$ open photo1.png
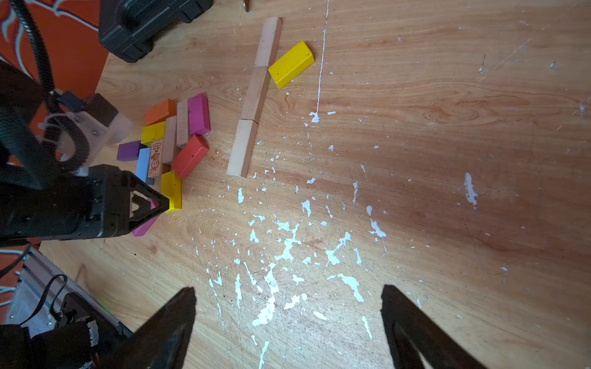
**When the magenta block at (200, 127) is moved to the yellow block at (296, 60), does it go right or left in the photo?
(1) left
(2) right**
(2) right

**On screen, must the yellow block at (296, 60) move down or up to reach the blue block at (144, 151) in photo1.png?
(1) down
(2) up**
(1) down

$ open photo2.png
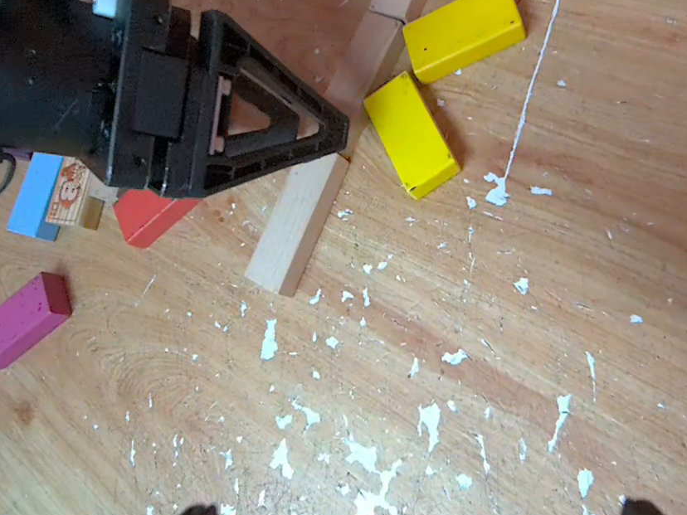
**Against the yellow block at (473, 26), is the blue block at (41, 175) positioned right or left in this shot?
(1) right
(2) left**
(2) left

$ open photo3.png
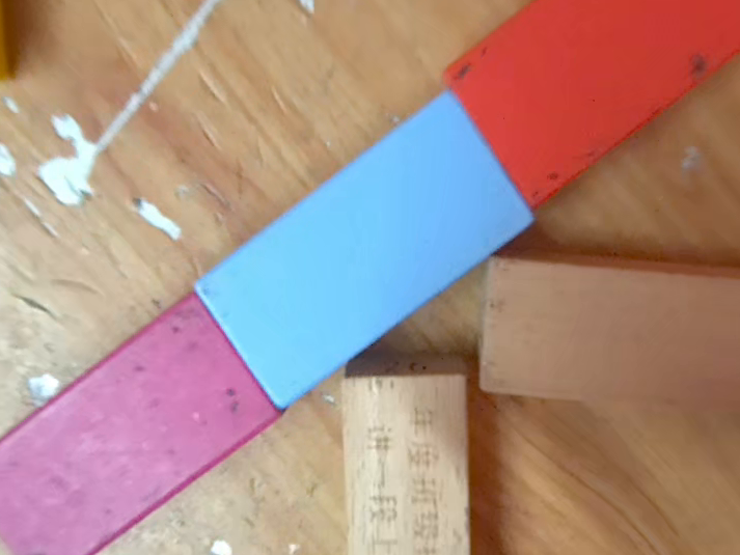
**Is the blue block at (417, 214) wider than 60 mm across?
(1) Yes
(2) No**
(2) No

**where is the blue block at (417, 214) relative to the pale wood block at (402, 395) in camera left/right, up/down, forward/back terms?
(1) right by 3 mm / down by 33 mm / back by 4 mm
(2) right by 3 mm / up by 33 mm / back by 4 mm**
(2) right by 3 mm / up by 33 mm / back by 4 mm

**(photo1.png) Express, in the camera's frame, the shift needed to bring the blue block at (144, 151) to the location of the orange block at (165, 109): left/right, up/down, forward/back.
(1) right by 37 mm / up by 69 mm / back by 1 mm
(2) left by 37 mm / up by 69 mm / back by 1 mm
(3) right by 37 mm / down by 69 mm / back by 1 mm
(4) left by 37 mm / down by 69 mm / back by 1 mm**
(1) right by 37 mm / up by 69 mm / back by 1 mm

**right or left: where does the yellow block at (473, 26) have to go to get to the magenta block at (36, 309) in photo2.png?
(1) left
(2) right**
(1) left

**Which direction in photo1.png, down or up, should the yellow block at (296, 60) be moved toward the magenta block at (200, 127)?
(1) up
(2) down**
(2) down

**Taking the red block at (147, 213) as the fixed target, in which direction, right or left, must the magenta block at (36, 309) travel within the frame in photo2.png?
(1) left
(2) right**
(2) right

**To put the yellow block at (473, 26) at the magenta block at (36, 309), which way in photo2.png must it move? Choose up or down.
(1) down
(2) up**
(1) down

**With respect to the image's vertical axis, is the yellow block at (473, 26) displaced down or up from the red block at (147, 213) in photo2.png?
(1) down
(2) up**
(2) up

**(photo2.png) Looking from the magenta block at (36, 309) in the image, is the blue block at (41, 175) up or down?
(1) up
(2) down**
(1) up

